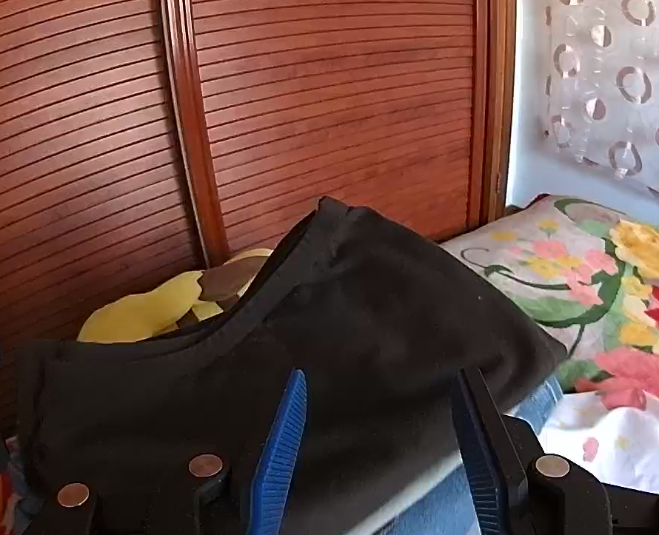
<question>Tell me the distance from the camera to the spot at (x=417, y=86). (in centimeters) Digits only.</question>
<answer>89</answer>
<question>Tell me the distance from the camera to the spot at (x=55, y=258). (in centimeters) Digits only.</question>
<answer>62</answer>
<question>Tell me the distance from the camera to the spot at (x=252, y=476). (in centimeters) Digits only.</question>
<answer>8</answer>
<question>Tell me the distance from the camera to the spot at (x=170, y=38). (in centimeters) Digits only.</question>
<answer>59</answer>
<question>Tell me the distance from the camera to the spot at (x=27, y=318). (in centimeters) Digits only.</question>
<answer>62</answer>
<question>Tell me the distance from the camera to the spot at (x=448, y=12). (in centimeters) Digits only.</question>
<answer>85</answer>
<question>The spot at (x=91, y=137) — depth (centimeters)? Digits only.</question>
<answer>59</answer>
